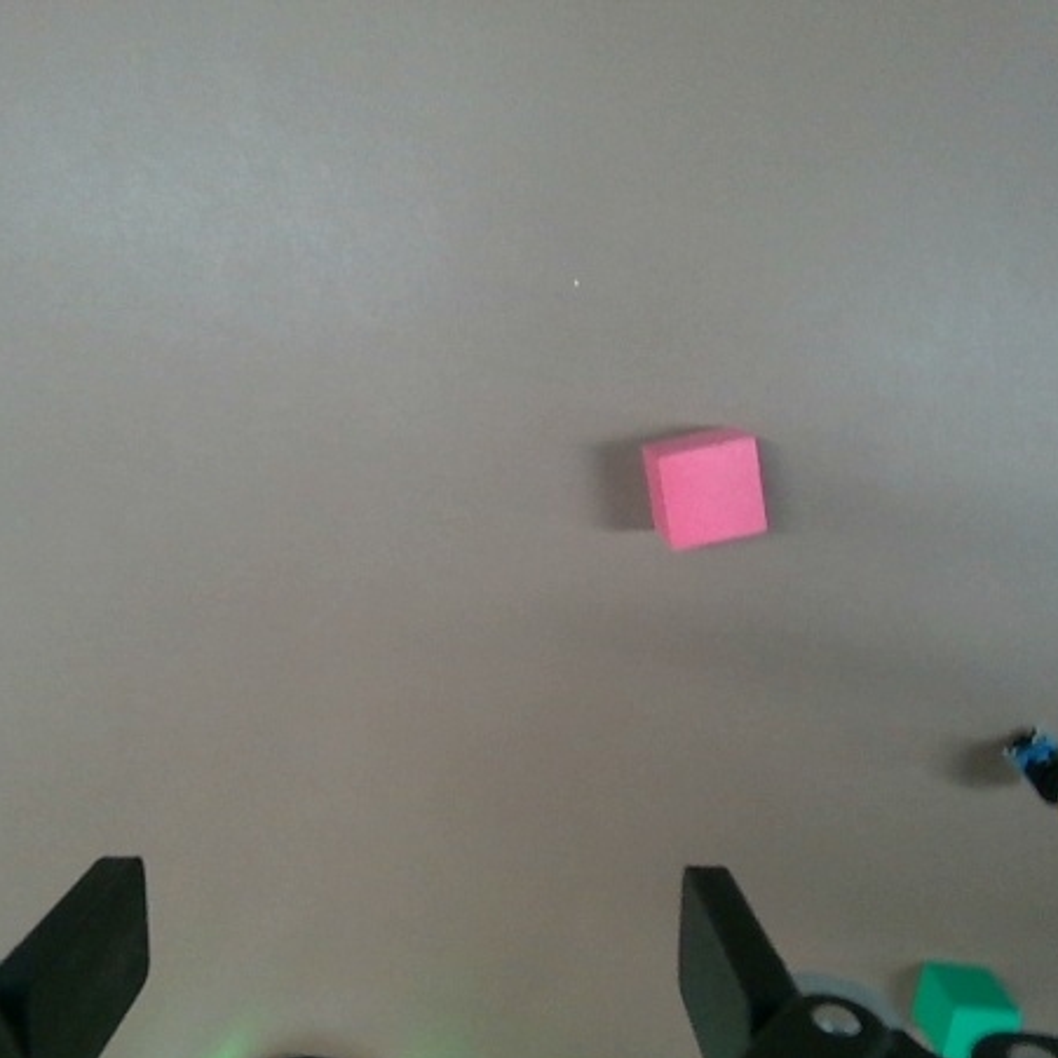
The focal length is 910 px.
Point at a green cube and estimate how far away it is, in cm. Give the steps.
Position in the image: (962, 1002)
Edge pixels: (923, 1030), (997, 980)
Apparent size = √((997 - 923)² + (1030 - 980)²) = 89 px
Actual size ≈ 6.7 cm
Depth = focal length × actual size / apparent size = 910 × 6.7 / 89 = 68.5 cm
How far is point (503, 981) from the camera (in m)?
0.71
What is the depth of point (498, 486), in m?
0.61
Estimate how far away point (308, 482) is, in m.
0.62
